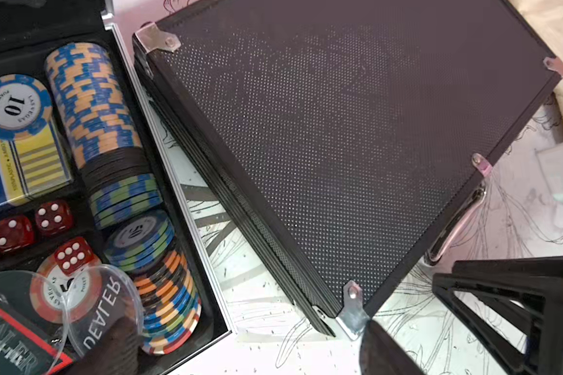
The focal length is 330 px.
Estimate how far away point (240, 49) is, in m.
0.206
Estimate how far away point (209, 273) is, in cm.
19.1
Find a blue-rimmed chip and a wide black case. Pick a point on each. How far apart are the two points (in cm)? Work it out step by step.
Blue-rimmed chip: at (13, 102), depth ≈ 19.4 cm
Wide black case: at (357, 68), depth ≈ 22.4 cm
Offset across the image ≈ 21.5 cm
Depth offset = 22.4 − 19.4 = 3.0 cm
Straight-line distance = √(offset across the image² + depth offset²) = √(21.5² + 3.0²) = 21.7 cm
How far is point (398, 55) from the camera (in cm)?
23.7
